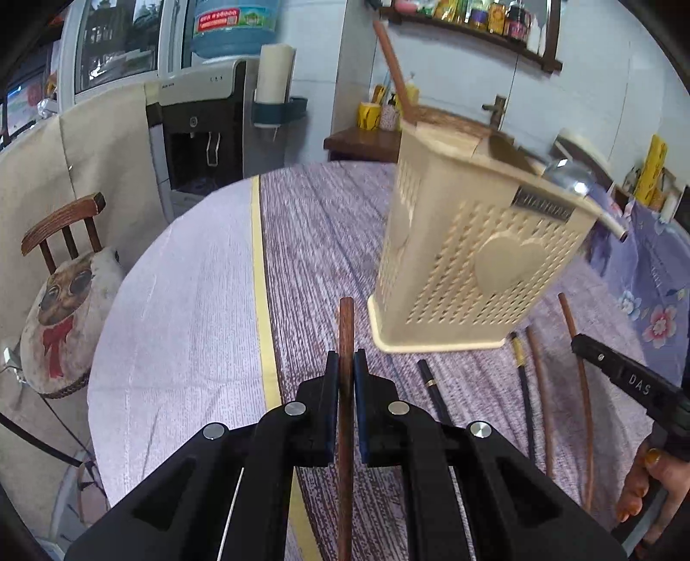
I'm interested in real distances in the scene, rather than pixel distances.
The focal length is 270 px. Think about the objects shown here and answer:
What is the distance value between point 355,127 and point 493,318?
940mm

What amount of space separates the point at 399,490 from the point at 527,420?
0.124 m

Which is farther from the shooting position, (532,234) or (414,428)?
(532,234)

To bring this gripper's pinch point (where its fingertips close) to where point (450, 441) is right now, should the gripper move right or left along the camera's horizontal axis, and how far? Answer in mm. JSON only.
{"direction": "right", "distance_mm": 30}

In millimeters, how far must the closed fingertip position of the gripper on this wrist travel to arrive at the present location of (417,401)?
80

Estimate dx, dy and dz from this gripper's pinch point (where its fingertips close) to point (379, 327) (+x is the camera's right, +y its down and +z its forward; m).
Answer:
(0.026, -0.006, 0.071)

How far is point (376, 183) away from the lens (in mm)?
438

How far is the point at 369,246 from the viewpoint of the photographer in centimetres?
29.5

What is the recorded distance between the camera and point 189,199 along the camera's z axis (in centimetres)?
70.5

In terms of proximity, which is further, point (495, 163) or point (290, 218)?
point (290, 218)

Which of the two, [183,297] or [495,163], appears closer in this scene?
[495,163]

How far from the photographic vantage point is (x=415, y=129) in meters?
0.115

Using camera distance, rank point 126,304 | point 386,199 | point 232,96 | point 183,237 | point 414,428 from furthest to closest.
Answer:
point 232,96
point 386,199
point 183,237
point 126,304
point 414,428

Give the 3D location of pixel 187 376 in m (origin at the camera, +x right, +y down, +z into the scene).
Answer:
(-0.115, 0.063, 0.160)

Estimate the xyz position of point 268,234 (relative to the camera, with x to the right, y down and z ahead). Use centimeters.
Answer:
(-8.7, -6.3, 28.7)

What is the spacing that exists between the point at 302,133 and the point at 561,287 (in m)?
0.827

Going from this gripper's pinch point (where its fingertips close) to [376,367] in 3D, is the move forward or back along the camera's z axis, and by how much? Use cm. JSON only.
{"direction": "forward", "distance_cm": 6.0}

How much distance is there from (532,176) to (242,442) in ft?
0.526

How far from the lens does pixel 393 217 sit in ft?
0.546

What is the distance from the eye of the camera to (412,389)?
179 mm

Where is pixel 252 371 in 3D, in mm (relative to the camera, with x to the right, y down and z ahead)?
(-67, 58, 173)

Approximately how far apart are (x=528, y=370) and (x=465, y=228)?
17.1 cm

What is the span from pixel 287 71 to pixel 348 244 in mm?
533

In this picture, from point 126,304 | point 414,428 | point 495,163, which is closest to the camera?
point 414,428

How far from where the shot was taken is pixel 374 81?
0.851m

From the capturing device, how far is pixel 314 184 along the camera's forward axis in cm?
40.5

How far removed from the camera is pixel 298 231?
0.301 m
